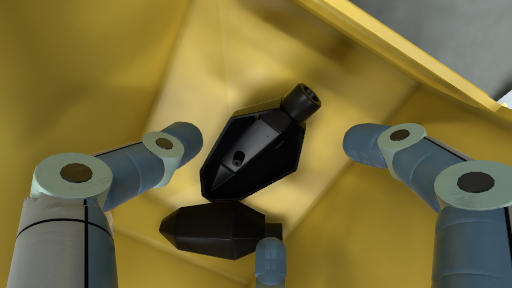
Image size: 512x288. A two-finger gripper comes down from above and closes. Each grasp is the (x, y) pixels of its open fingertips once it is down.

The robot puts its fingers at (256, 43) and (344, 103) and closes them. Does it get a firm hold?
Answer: No

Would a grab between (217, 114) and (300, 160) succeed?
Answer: Yes

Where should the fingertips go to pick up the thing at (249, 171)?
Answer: [[206, 119], [301, 169]]

